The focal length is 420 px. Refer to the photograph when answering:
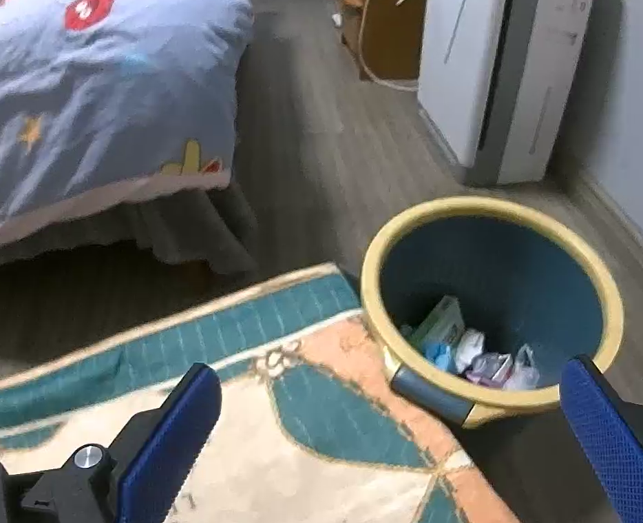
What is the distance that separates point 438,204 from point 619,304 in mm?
224

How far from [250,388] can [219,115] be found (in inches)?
11.37

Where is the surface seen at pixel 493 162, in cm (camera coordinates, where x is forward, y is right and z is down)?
(88.2, 38.5, -22.3)

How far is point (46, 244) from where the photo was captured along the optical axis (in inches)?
23.12

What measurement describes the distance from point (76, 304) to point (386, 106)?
39.62 inches

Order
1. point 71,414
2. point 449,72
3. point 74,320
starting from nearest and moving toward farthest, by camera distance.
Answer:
point 71,414, point 74,320, point 449,72

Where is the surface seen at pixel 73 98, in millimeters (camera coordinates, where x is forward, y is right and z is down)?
(415, -303, -185)

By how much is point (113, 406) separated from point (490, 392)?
0.32 m

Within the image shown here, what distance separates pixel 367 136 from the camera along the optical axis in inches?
43.03

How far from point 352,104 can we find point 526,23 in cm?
66.4

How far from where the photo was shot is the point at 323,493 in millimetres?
282

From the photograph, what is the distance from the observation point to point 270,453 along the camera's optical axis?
30.7 cm

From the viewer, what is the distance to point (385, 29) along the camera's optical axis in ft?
4.03

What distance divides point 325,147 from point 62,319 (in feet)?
2.43

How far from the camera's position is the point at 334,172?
38.35 inches

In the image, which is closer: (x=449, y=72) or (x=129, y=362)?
(x=129, y=362)

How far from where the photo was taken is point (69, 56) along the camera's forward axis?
401 millimetres

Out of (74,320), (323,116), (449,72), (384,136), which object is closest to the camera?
(74,320)

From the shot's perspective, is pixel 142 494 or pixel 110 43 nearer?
pixel 142 494

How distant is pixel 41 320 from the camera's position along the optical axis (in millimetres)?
692

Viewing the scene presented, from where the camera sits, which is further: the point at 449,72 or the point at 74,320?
the point at 449,72

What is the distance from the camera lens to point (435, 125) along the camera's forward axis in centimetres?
103.1

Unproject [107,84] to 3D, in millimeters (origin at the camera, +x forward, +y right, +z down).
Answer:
(404, -249, -191)
